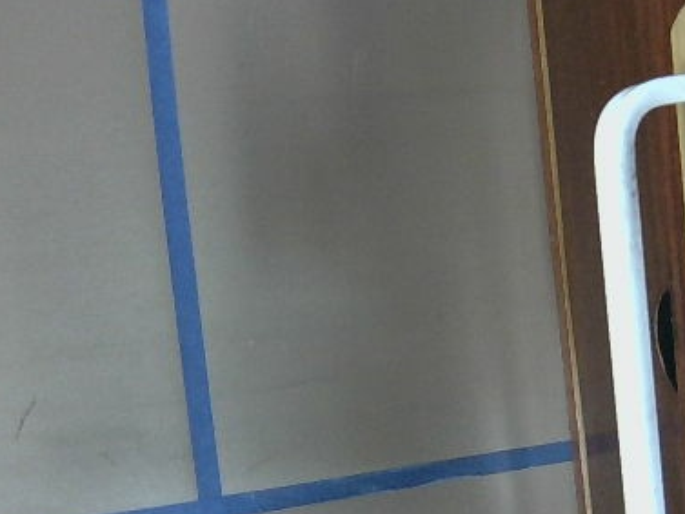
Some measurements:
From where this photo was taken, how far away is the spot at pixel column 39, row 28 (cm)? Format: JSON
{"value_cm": 35.4}
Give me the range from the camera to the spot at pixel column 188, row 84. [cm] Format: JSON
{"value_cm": 36.2}
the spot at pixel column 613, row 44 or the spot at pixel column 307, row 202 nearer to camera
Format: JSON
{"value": "spot at pixel column 613, row 44"}
